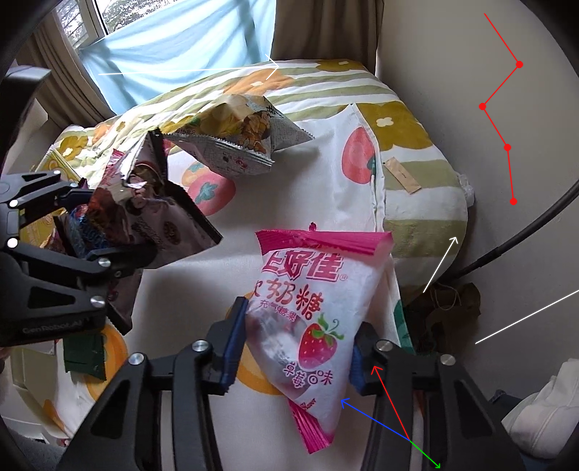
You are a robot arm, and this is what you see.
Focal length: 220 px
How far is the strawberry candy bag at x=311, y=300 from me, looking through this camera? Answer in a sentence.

The strawberry candy bag at x=311, y=300 has a depth from the camera of 0.10 m.

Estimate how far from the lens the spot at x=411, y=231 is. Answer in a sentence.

The estimated depth of the spot at x=411, y=231 from the camera is 0.36 m.

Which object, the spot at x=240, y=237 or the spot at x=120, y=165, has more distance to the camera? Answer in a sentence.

Of the spot at x=240, y=237 and the spot at x=120, y=165, the one farther from the camera is the spot at x=240, y=237.

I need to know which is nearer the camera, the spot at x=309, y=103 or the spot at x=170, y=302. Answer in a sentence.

Of the spot at x=309, y=103 and the spot at x=170, y=302, the camera is closer to the spot at x=170, y=302.

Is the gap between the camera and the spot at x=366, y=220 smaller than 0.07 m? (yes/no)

no

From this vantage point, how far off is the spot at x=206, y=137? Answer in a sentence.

Looking through the camera, the spot at x=206, y=137 is about 0.15 m away.

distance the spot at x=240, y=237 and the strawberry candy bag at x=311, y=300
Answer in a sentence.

The real-world distance between the spot at x=240, y=237 and the strawberry candy bag at x=311, y=300 is approximately 0.11 m.

